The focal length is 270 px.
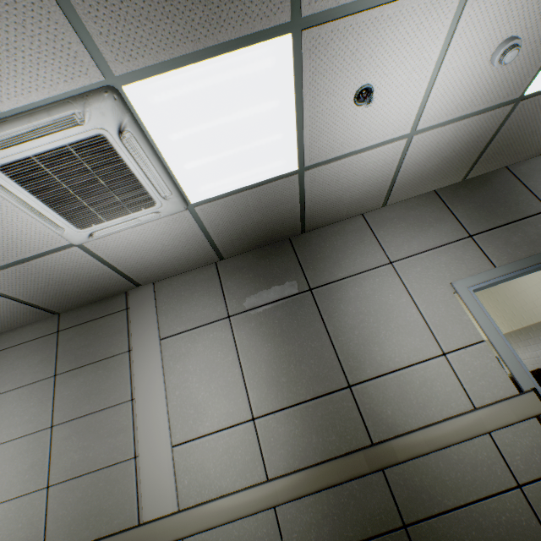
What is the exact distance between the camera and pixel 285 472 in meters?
2.25

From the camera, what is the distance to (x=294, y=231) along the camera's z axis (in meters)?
3.10

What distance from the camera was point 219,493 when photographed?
224cm

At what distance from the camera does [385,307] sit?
2725mm

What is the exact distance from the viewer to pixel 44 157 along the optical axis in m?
1.56

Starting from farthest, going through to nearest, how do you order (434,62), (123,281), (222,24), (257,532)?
(123,281), (257,532), (434,62), (222,24)

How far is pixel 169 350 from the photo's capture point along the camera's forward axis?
111 inches

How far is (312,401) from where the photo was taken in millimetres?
2447

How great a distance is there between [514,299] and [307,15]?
213 inches

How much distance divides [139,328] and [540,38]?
4.15 m

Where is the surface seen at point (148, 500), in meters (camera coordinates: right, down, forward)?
(-1.02, 1.92, 2.26)

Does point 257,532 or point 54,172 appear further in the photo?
point 257,532

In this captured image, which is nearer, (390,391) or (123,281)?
(390,391)

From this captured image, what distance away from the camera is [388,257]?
295cm

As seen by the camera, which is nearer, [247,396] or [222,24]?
[222,24]

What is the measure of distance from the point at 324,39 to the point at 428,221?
7.51 ft

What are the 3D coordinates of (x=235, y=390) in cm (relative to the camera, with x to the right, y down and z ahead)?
(-33, 114, 257)

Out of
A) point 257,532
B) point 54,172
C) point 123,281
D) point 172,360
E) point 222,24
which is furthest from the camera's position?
point 123,281

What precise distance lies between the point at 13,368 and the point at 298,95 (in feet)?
12.8

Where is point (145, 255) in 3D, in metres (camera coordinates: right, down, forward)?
(-1.24, -0.15, 2.69)

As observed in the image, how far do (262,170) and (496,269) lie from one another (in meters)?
2.52

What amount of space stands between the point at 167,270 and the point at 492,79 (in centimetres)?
335

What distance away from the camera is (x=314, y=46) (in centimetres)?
153
